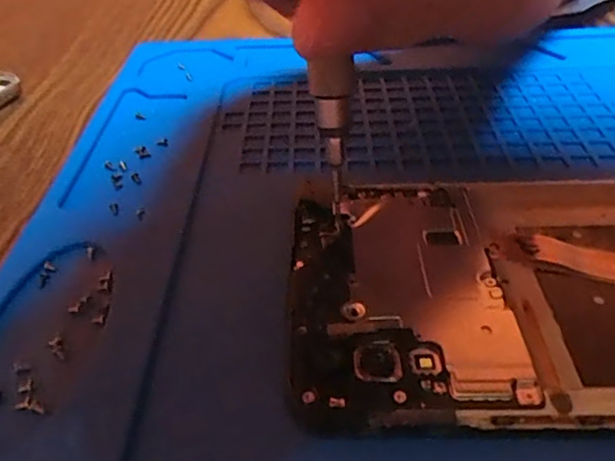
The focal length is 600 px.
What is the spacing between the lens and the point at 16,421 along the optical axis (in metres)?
0.110

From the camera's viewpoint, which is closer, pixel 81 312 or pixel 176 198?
pixel 81 312

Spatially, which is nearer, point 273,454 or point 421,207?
point 273,454

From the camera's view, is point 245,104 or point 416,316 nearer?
point 416,316

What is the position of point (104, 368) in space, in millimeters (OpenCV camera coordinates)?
(-40, 27, 118)

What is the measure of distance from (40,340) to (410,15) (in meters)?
0.099

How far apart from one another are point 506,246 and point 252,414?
0.071 m

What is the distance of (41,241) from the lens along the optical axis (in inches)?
5.85

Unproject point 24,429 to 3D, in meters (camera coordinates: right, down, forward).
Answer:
(-0.052, 0.036, 0.109)

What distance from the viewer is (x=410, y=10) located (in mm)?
113

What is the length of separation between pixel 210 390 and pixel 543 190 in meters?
0.097

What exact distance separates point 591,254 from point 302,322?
6.9cm

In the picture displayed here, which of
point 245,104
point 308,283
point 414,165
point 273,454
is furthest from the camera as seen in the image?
point 245,104

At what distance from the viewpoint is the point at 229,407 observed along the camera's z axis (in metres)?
0.112

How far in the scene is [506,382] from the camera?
10.9cm

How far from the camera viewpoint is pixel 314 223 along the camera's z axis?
145 mm

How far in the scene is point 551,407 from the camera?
106mm

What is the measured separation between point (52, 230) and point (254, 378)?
0.235ft

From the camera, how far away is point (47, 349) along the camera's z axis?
0.122 meters

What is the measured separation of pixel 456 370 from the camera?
11.1 cm

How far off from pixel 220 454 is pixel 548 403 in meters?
0.057

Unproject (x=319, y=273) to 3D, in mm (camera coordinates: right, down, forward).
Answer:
(3, 9, 130)

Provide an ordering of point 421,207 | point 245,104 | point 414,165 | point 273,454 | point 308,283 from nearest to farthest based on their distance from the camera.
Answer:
point 273,454 → point 308,283 → point 421,207 → point 414,165 → point 245,104
